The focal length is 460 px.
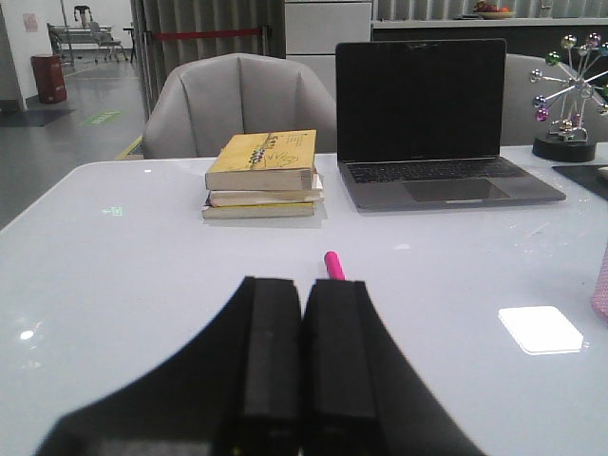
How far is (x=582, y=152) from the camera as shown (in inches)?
33.18

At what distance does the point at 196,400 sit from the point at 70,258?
1.769 feet

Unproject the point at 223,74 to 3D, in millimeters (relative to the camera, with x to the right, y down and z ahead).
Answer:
(-200, -326, 1150)

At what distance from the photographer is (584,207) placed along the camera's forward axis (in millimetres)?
657

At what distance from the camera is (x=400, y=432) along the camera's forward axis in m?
0.067

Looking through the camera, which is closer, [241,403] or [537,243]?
[241,403]

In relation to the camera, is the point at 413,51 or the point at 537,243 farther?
the point at 413,51

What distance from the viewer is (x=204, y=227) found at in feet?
2.011

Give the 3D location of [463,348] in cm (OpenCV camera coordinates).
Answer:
(13.1, 11.7, 38.8)

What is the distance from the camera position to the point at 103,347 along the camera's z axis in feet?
1.299

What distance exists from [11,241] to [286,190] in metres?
0.349

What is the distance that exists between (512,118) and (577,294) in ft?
2.522

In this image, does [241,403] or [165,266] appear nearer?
[241,403]

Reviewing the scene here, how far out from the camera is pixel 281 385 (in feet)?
0.254

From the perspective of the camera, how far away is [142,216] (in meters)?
0.652

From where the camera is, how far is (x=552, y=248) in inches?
21.50

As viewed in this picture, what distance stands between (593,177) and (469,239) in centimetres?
34.6
